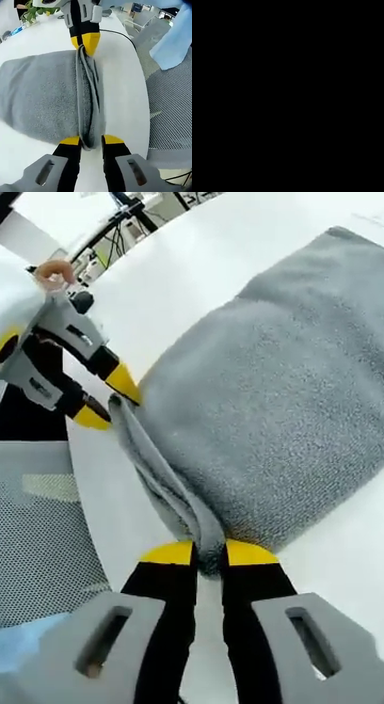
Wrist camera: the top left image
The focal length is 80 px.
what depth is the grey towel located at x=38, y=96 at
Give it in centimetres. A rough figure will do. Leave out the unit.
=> 13
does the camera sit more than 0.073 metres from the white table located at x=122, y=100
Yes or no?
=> yes
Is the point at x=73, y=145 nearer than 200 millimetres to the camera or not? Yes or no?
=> yes
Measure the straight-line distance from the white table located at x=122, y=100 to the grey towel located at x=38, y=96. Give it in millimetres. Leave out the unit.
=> 154
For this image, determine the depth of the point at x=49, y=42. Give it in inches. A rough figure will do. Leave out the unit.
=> 8
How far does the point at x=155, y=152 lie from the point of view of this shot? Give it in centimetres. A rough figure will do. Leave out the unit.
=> 11
